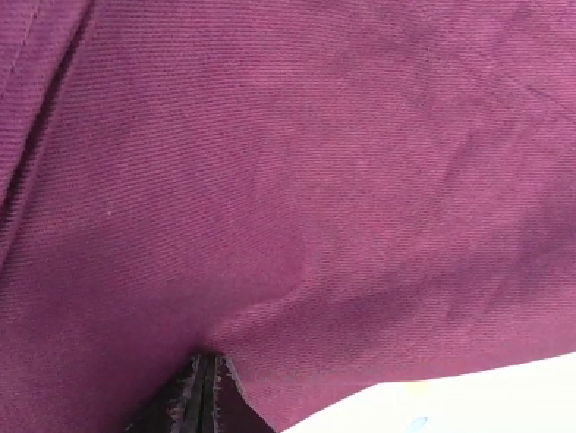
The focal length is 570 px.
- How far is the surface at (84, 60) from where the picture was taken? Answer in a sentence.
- That's 0.097 meters.
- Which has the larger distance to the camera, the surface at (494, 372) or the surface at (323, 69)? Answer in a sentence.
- The surface at (494, 372) is farther.
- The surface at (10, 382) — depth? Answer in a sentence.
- It's about 0.116 meters away.
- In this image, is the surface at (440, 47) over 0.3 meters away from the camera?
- nope
